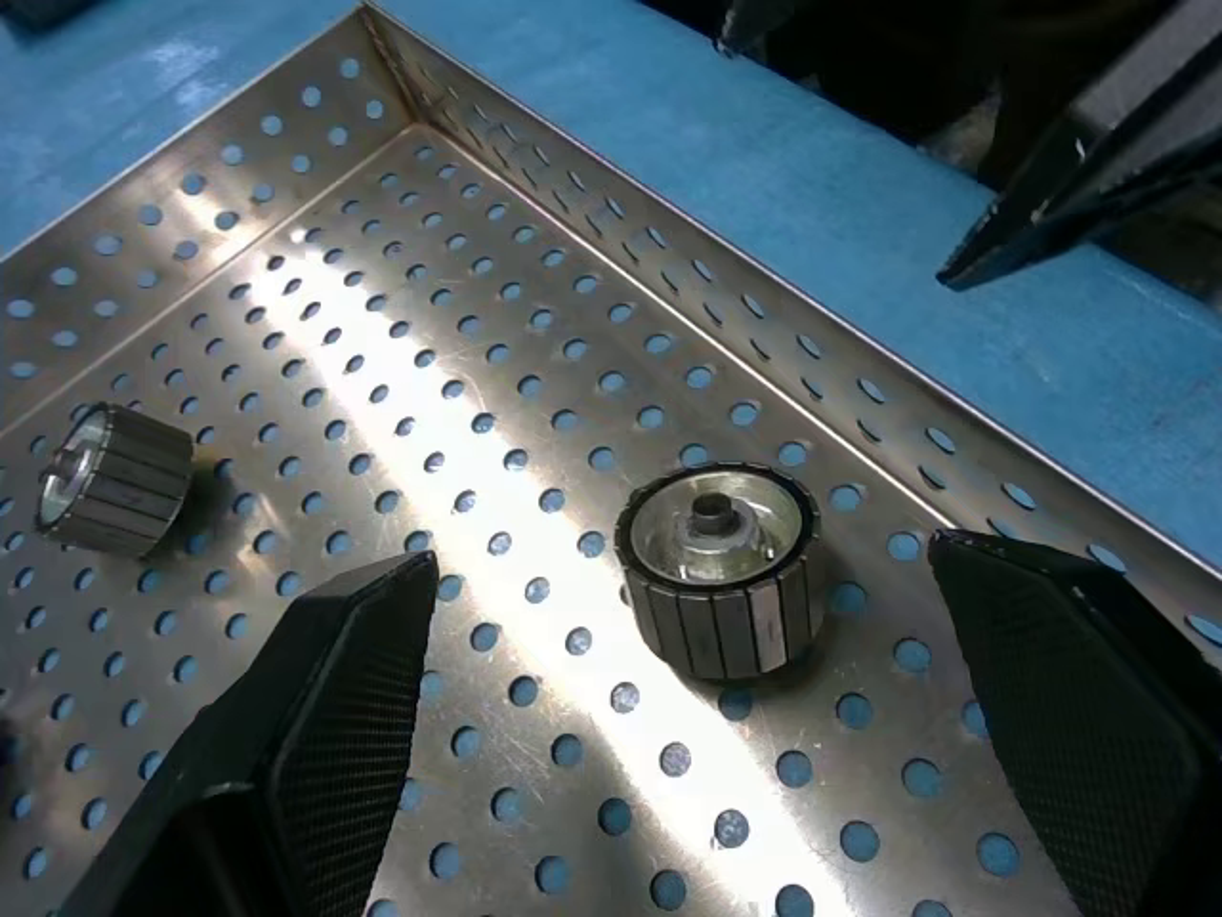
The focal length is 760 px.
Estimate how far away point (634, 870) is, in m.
0.132
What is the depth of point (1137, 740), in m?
0.064
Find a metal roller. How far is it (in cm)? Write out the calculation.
Location: (117, 478)
Edge pixels: (93, 546), (137, 414)
Apparent size = √((137 − 93)² + (546 − 414)²) = 139 px
Actual size ≈ 3.4 cm
Depth = focal length × actual size ÷ apparent size = 760 × 3.4 ÷ 139 = 18.6 cm
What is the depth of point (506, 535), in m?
0.171
